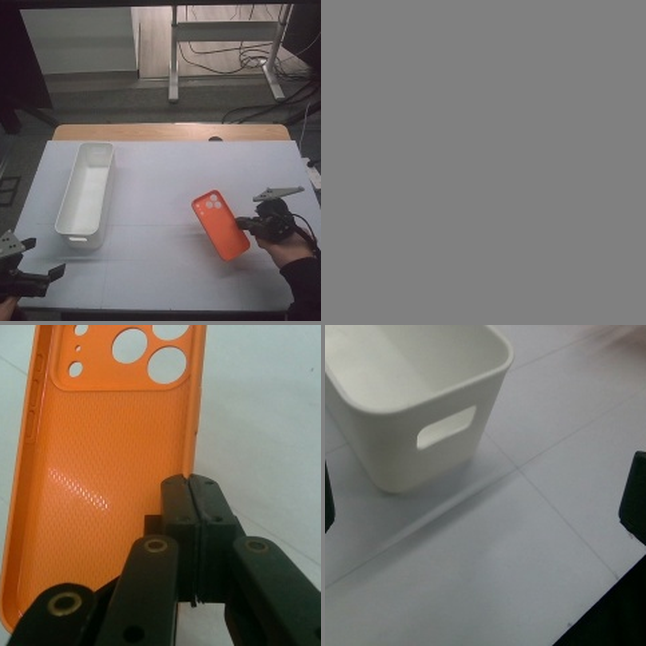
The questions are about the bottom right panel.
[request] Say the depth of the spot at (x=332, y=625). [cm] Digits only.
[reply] 15.9
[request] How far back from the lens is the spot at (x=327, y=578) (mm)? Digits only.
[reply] 171
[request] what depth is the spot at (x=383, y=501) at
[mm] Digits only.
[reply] 204
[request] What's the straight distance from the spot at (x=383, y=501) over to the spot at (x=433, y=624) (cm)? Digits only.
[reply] 9.0
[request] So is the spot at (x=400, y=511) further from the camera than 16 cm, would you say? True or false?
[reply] true
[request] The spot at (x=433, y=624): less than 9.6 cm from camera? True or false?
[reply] false
